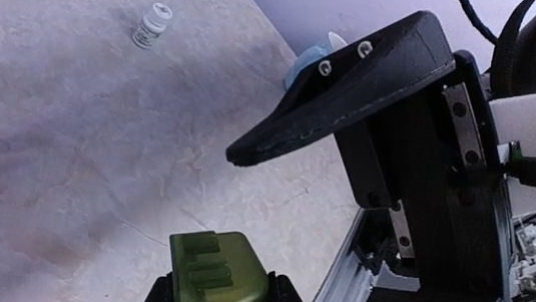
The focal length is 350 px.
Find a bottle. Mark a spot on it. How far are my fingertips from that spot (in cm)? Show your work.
Where the fingertips would meet: at (221, 291), depth ≈ 9.4 cm
Bottle: at (157, 19), depth ≈ 37.5 cm
Forward = object depth − fingertip depth = 37.5 − 9.4 = 28.1 cm
Right of the fingertips ≈ -6.7 cm
Down from the fingertips ≈ -15.6 cm
Distance = √(forward² + right² + down²) = √(28.1² + (-6.7)² + (-15.6)²) = 32.8 cm
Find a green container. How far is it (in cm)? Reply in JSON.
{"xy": [219, 275], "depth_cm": 7.9}
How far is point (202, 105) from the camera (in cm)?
41.8
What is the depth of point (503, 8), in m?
0.479
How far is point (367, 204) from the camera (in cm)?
14.7
